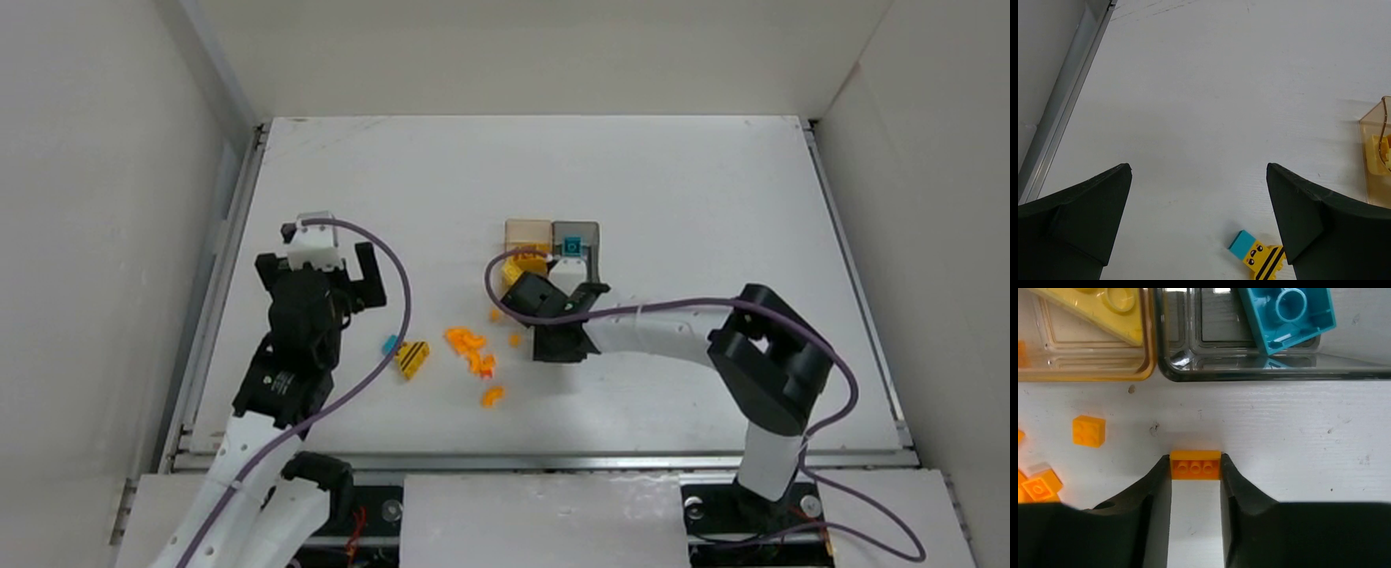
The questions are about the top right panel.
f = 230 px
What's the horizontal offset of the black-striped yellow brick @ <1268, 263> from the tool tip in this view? Right 80 millimetres
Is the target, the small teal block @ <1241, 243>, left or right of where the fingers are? Right
